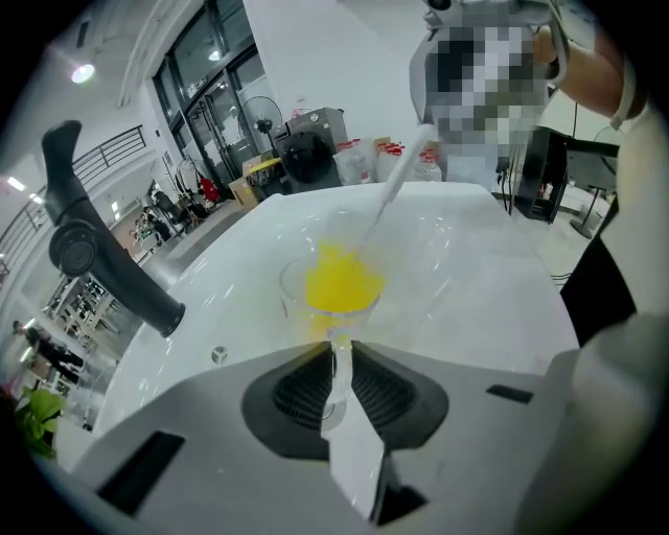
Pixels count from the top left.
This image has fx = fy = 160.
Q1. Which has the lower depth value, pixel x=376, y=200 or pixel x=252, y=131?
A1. pixel x=376, y=200

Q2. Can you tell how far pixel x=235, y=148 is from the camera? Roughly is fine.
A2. approximately 231 centimetres

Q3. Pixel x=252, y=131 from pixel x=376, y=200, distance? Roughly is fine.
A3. approximately 325 centimetres

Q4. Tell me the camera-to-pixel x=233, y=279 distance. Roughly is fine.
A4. approximately 16 centimetres

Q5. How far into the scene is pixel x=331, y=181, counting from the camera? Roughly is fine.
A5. approximately 141 centimetres

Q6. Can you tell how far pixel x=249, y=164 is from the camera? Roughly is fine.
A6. approximately 215 centimetres

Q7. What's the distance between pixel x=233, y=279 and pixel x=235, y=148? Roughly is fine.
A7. approximately 363 centimetres

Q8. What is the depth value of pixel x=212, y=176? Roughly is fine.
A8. approximately 279 centimetres

